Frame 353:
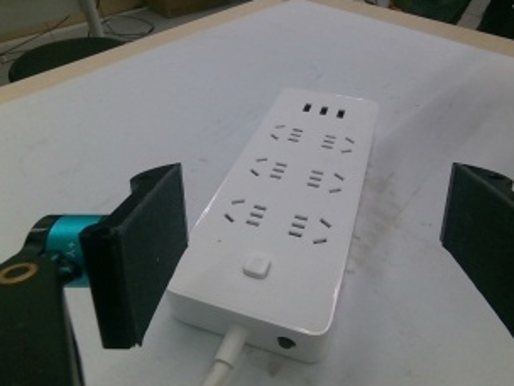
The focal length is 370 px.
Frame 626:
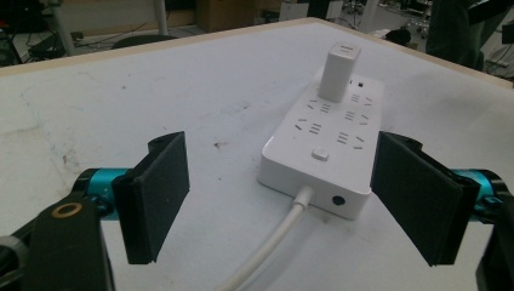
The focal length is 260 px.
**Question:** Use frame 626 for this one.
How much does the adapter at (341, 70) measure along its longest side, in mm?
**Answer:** 62

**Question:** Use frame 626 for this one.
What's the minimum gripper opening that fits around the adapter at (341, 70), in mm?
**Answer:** 28

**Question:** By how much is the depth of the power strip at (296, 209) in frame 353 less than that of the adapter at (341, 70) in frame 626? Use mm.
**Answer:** 41

